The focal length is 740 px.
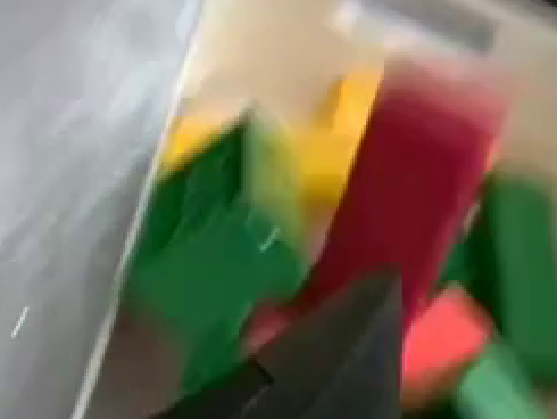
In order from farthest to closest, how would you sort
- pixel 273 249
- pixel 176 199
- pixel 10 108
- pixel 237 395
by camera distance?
pixel 10 108 → pixel 176 199 → pixel 273 249 → pixel 237 395

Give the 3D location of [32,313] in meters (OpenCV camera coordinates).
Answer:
(-0.063, 0.027, 0.219)

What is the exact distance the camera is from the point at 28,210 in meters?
0.236

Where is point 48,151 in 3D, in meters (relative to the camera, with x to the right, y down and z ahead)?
(-0.068, -0.018, 0.249)

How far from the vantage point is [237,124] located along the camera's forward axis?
0.193m

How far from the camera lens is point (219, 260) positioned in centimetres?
15.7

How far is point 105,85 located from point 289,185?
0.109 meters

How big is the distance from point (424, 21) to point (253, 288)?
0.132 m

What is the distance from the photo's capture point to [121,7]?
0.968 feet

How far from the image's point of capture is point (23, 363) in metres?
0.211

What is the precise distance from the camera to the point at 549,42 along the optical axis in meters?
0.242

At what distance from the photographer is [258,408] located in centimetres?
6.7

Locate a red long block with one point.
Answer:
(392, 190)

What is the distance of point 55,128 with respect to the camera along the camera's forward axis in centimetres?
25.5

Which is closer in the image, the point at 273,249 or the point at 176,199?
the point at 273,249

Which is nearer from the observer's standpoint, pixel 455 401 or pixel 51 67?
pixel 455 401

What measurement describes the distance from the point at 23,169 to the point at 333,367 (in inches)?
7.42

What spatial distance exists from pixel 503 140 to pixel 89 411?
0.542ft
